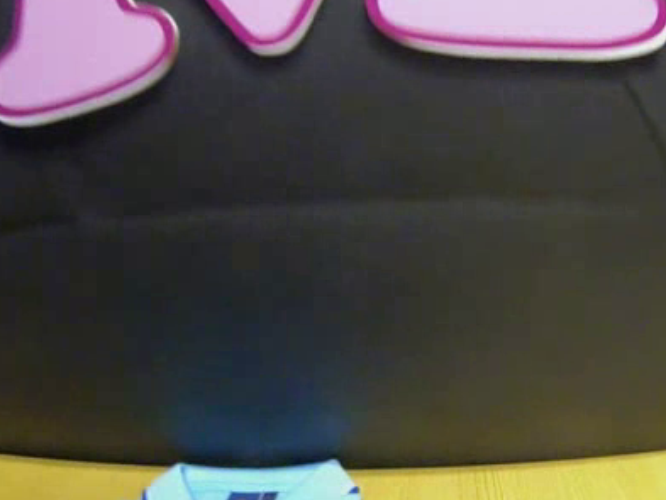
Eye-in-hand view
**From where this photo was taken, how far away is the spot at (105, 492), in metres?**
0.399 metres

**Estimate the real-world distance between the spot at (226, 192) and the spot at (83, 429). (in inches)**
11.1 inches

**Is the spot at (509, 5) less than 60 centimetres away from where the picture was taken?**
Yes

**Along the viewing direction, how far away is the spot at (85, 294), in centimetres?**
33.6 centimetres

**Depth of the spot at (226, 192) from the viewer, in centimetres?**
29.6 centimetres

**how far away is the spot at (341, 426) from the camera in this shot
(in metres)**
0.373 metres

